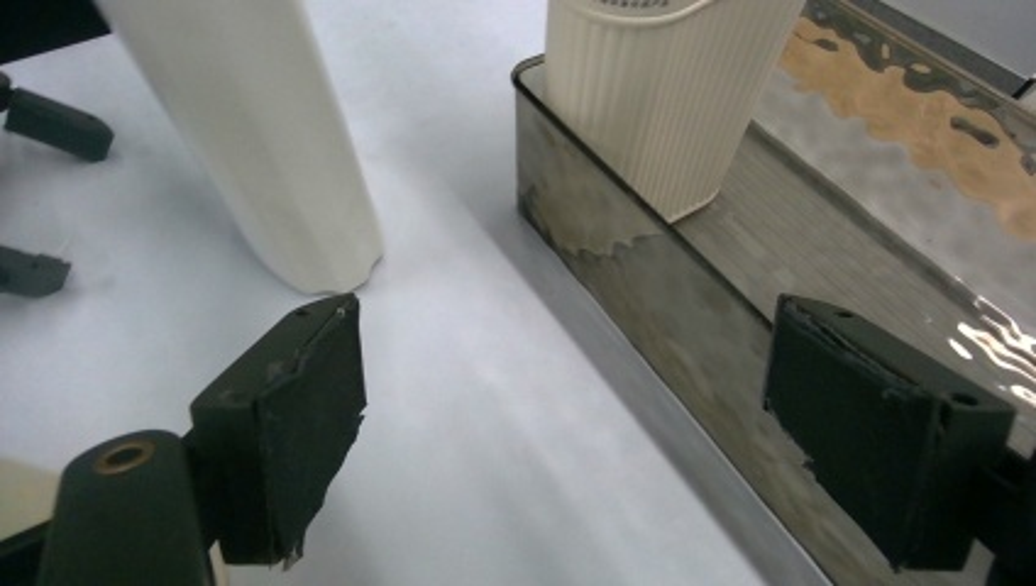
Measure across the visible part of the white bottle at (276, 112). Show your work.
True span ~ 5.0 cm
Endpoints: (202, 159), (326, 81)
Span in the image = sqrt((326 - 202)**2 + (159 - 81)**2) = 146 px
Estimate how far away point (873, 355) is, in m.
0.074
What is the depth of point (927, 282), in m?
0.244
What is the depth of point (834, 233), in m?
0.259
